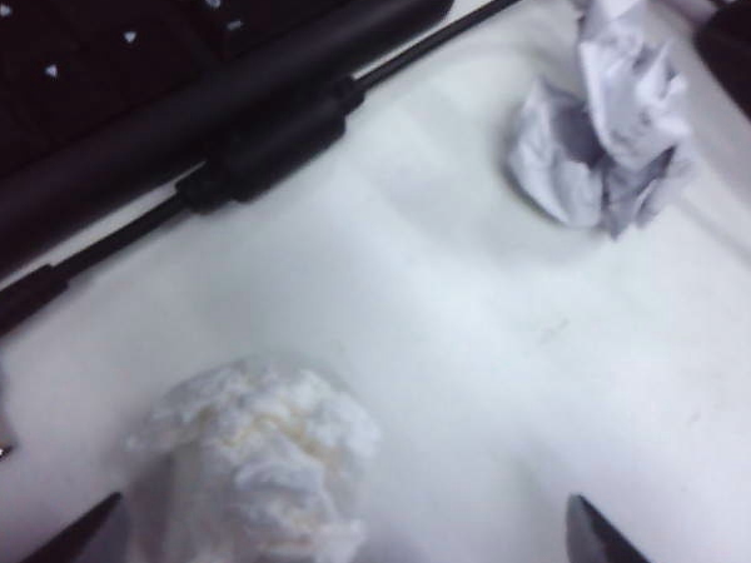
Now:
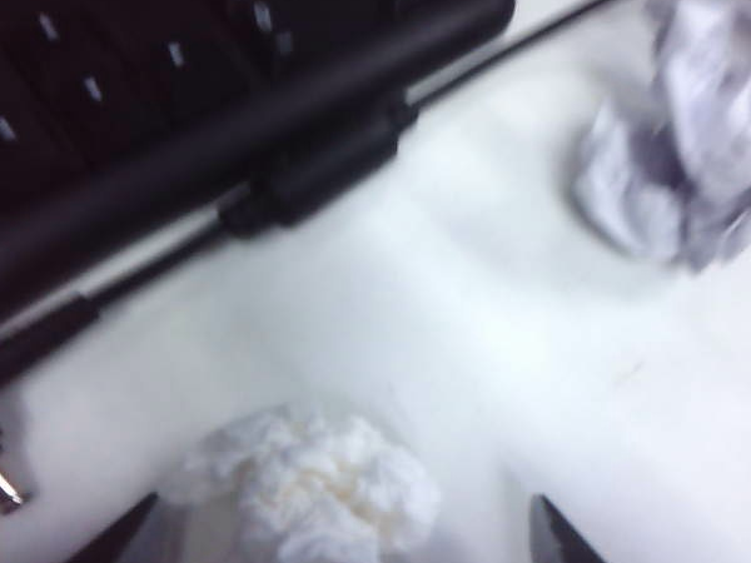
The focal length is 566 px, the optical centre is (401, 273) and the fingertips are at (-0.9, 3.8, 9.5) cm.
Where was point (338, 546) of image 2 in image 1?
[287, 472]
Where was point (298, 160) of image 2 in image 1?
[250, 138]
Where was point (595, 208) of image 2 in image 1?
[525, 181]
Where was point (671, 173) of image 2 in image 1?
[594, 147]
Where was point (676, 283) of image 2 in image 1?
[601, 249]
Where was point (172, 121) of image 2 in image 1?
[130, 103]
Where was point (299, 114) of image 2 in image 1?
[251, 94]
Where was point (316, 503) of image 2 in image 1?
[269, 441]
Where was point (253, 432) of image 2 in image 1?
[213, 384]
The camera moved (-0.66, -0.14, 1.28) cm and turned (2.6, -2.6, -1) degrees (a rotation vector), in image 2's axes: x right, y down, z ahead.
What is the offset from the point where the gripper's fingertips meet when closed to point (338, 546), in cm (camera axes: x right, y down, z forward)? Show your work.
Match in image 1: (287, 472)
Lens distortion: small
Without the rotation = (287, 472) rotated by (-2.6, 2.6, 1) degrees = (308, 498)
Disparity in y = 498 - 546 = -48 px
Pixels from centre = 498 - 273 = 225 px
Depth = (focal length × move down - pixels from centre × move ahead) / disparity = (566 × (-0.14) - 225 × 1.28) / (-48) = (-79.24 - 288) / (-48) = -367.24 / (-48) = 7.7 cm
Right of the camera = (x - centre x) × depth / focal length = (338 - 401) × 7.7 / 566 = -0.9 cm
Down from the camera = (y - centre y) × depth / focal length = (546 - 273) × 7.7 / 566 = 3.7 cm
Offset = (right, down, depth) - fingertips = (-0.9, 3.7, 7.7) - (-0.9, 3.8, 9.5) = (0.0, -0.1, -1.8) cm
Between the fingers? maybe
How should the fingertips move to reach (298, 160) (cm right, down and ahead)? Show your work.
Match in image 1: (250, 138)
Lens distortion: small
Without the rotation = (250, 138) rotated by (-2.6, 2.6, 1) degrees = (281, 164)
Disparity in x = 281 - 298 = -17 px
Pixels from centre = 281 - 401 = -120 px
Depth = (focal length × move right - pixels from centre × move ahead) / disparity = (566 × (-0.66) - (-120) × 1.28) / (-17) = (-373.56 - (-153.6)) / (-17) = -219.96 / (-17) = 12.9 cm
Right of the camera = (x - centre x) × depth / focal length = (298 - 401) × 12.9 / 566 = -2.3 cm
Down from the camera = (y - centre y) × depth / focal length = (160 - 273) × 12.9 / 566 = -2.6 cm
Offset = (right, down, depth) - fingertips = (-2.3, -2.6, 12.9) - (-0.9, 3.8, 9.5) = (-1.4, -6.4, 3.4) cm
Between the fingers? no
